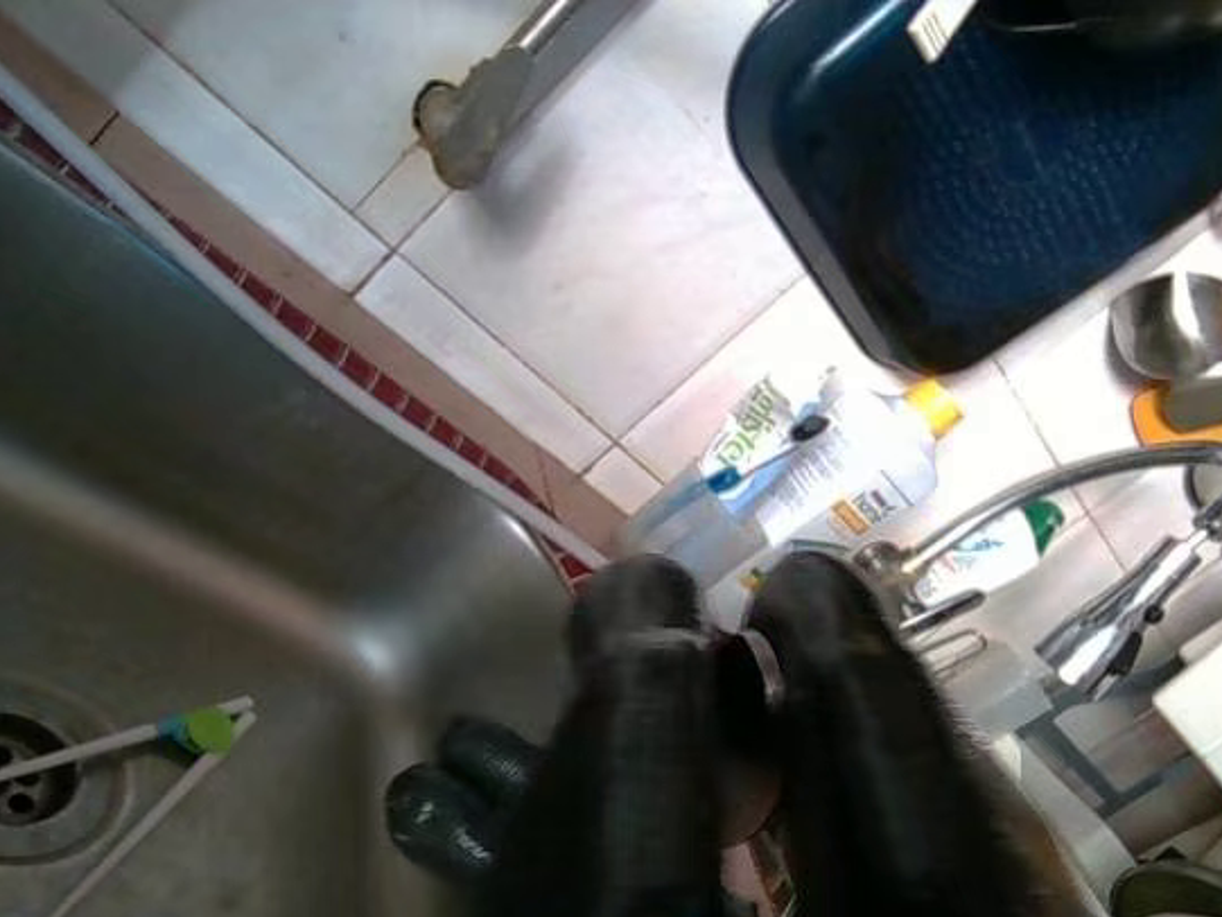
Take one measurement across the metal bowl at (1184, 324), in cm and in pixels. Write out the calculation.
Physical size ≈ 7.3 cm
Edges: (1168, 275), (1200, 371)
Size in the image = √((1200 − 1168)² + (371 − 275)²) = 101 px
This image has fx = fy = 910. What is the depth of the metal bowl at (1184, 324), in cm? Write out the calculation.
Distance from the camera = focal length × physical size ÷ size in the image = 910 × 7.3 ÷ 101 = 65.8 cm
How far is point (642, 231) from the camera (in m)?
0.531
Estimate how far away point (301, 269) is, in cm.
47.0
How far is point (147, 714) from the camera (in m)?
0.413
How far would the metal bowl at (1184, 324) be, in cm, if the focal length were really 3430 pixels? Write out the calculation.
Distance from the camera = focal length × physical size ÷ size in the image = 3430 × 7.3 ÷ 101 = 247.9 cm
